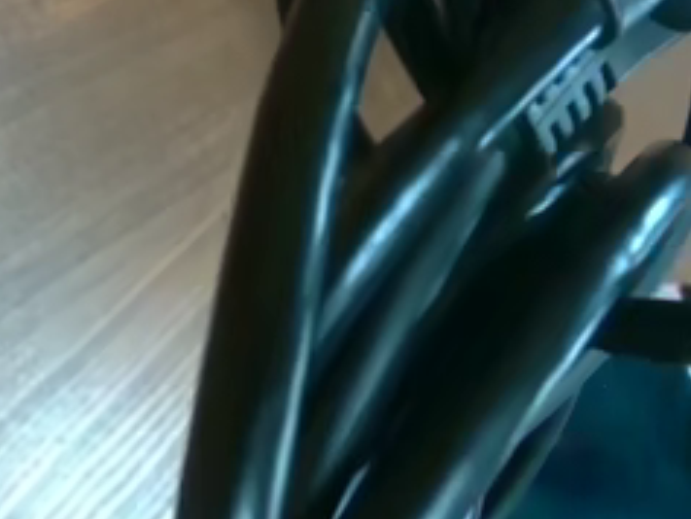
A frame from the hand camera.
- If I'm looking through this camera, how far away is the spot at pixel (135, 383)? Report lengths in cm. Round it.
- Around 43 cm.
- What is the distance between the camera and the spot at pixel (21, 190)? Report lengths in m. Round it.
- 0.37 m.
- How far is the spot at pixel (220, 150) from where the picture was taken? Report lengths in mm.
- 509 mm.
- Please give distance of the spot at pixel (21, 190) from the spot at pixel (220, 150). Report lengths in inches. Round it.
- Around 6 in, point to point.
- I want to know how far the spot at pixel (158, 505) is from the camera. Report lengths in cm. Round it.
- Maybe 44 cm.
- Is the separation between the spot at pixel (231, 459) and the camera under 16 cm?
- Yes.
